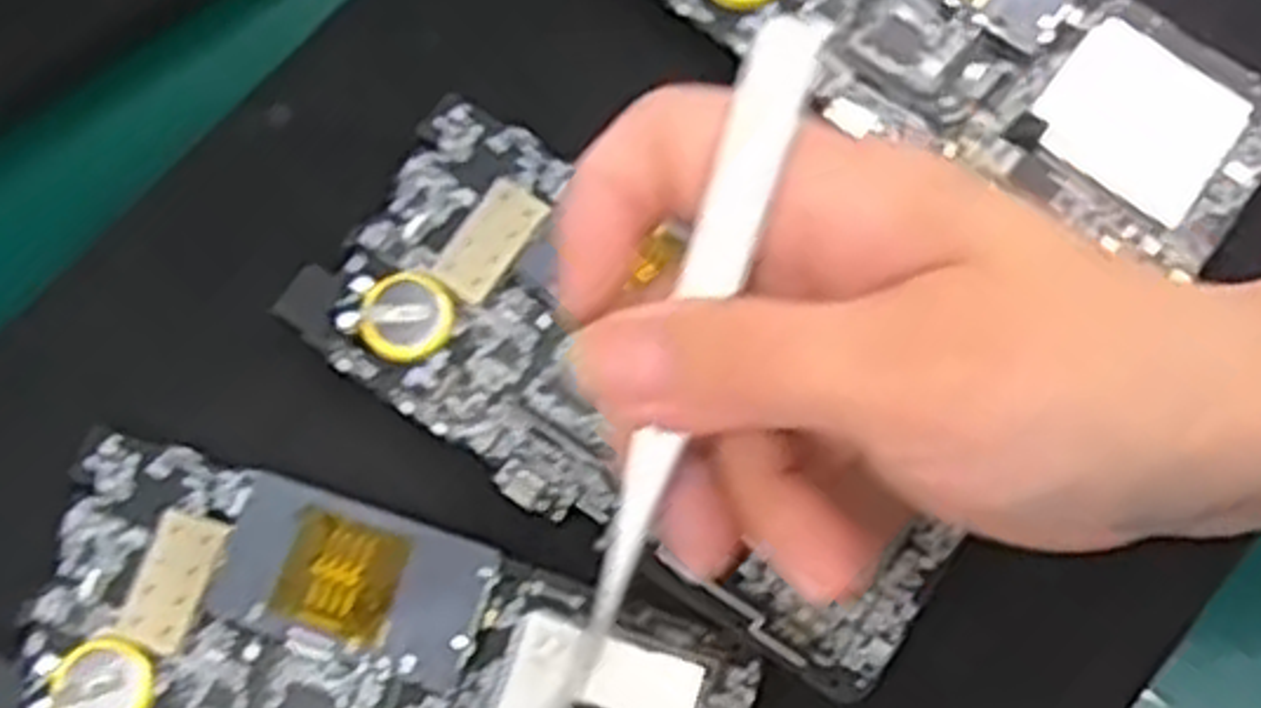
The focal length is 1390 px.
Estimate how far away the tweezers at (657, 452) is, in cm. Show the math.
Opposite edges: (796, 17), (582, 667)
True span parallel to the image plane ≈ 12.0 cm
Span in pixels = √((796 − 582)² + (667 − 17)²) = 684 px
Depth = focal length × true span / span in pixels = 1390 × 12.0 / 684 = 24.4 cm
